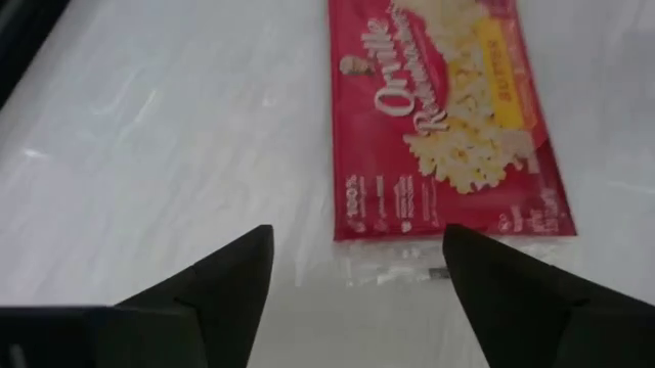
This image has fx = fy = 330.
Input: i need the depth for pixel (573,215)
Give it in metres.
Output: It's about 0.141 metres away.
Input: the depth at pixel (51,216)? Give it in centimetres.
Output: Looks like 14.1 centimetres.
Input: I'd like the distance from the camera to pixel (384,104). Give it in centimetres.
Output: Close to 14.9 centimetres.
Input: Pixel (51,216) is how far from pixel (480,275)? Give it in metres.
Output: It's about 0.169 metres.
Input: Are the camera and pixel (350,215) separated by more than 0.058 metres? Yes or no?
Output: Yes
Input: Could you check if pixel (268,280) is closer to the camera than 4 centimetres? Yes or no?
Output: No
